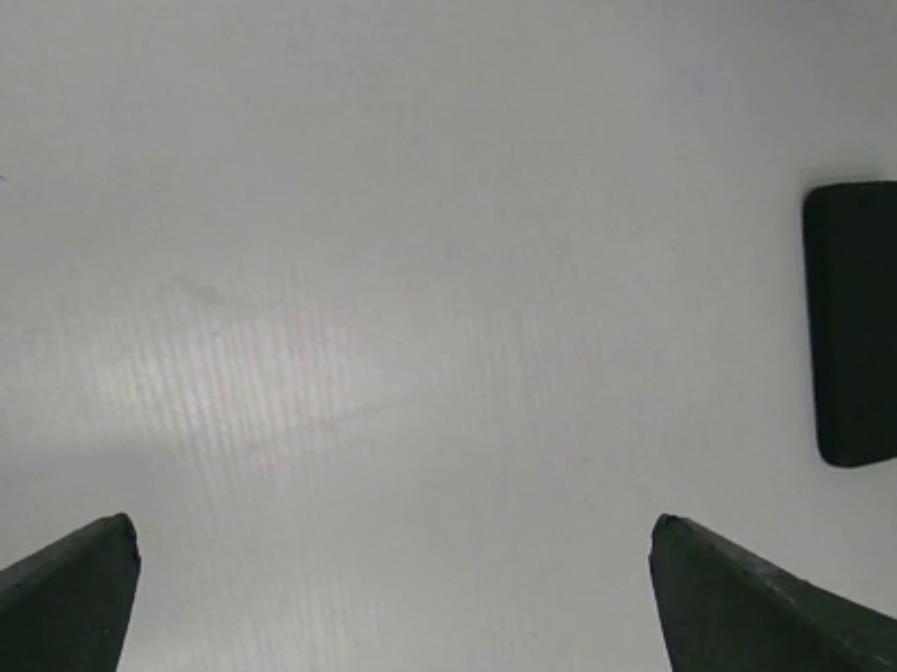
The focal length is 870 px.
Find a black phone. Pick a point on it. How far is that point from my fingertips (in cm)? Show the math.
Where the fingertips would meet: at (392, 534), depth ≈ 14.9 cm
Black phone: at (860, 223), depth ≈ 45.5 cm
Forward = object depth - fingertip depth = 45.5 - 14.9 = 30.6 cm
Right of the fingertips ≈ 24.5 cm
Down from the fingertips ≈ -12.9 cm
Straight-line distance = sqrt(forward^2 + right^2 + down^2) = sqrt(30.6^2 + 24.5^2 + (-12.9)^2) = 41.3 cm
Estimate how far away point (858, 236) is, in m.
0.45
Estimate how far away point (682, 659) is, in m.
0.13
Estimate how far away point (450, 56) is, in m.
0.35
